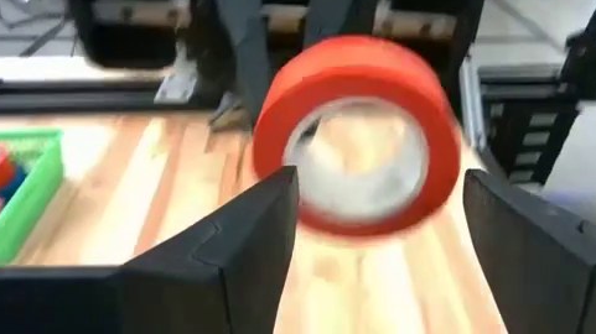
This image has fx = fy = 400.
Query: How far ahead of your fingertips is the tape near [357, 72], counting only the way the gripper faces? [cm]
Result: Looking down the gripper's axis, the fingertips are behind the tape near [357, 72] by 0.6 cm.
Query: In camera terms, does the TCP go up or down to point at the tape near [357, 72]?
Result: From the wrist cam's viewpoint, getting the tool on the tape near [357, 72] means going up.
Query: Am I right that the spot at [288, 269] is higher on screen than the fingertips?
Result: No.
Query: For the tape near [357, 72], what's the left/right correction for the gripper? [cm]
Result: In the left-right direction, the tape near [357, 72] is displaced from the claw by 0.7 cm left.
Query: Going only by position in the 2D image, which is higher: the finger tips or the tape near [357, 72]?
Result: In the 2D image, the tape near [357, 72] appears higher than the finger tips.
